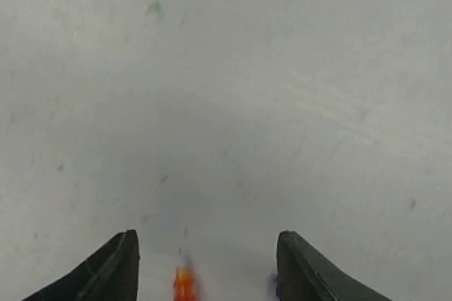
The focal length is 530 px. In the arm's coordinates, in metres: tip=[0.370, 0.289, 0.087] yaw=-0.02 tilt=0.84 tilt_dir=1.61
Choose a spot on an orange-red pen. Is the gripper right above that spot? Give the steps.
Orange-red pen: pixel (183, 282)
Going straight down, the gripper lands at: (220, 190)
Gap right in the picture: about -0.015 m
Gap up in the picture: about -0.039 m
Picture right, in the arm's axes = (cos(yaw), sin(yaw)) = (cos(-0.02), sin(-0.02)) = (1.000, -0.020)
Picture up, in the arm's axes = (-sin(yaw), cos(yaw)) = (0.020, 1.000)
Move = gap right * picture right + gap up * picture up = -0.015 * (1.000, -0.020) + (-0.039) * (0.020, 1.000) = (-0.016, -0.039) m
Target = tip + move = (0.370, 0.289) + (-0.016, -0.039) = (0.354, 0.250) m
Distance to move = sqrt((-0.016)^2 + (-0.039)^2) = 0.042 m
Lined up (within 0.02 m)? 0.042 >= 0.02, so no
